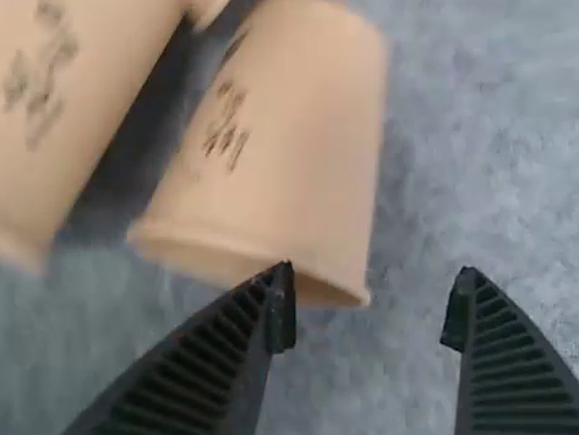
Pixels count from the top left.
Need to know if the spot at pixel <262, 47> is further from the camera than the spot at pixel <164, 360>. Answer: Yes
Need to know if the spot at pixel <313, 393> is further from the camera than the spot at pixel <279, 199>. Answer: Yes
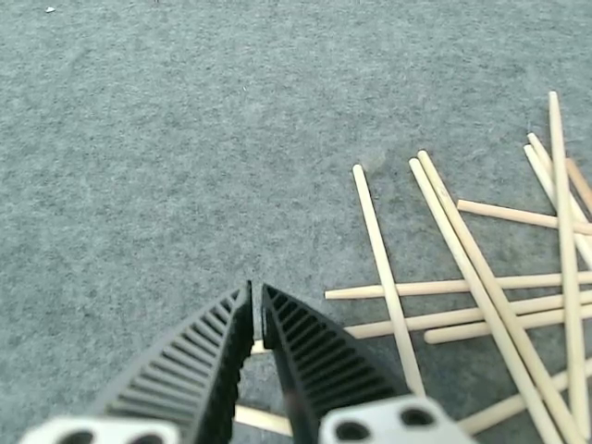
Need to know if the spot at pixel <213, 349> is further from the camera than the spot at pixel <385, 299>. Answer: No
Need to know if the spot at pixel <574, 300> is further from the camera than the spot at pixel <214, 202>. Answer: No
